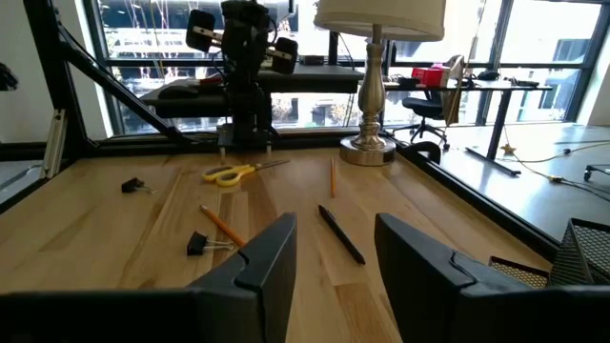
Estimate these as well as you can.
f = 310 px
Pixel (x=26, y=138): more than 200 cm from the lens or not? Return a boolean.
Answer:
true
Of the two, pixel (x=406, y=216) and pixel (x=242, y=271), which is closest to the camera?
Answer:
Pixel (x=406, y=216) and pixel (x=242, y=271) differ in depth, and the closer of them is pixel (x=242, y=271).
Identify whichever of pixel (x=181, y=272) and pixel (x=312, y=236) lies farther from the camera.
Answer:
Of pixel (x=181, y=272) and pixel (x=312, y=236), the one farther from the camera is pixel (x=312, y=236).
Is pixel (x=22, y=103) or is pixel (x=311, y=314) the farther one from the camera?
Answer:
In terms of distance to the camera, between pixel (x=22, y=103) and pixel (x=311, y=314) the larger belongs to pixel (x=22, y=103).
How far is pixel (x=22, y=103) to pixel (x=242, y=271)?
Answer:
Between pixel (x=22, y=103) and pixel (x=242, y=271), the distance is 392.9 cm.
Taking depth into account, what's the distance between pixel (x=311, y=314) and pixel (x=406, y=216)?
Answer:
Pixel (x=311, y=314) and pixel (x=406, y=216) sit about 23.9 cm from each other.
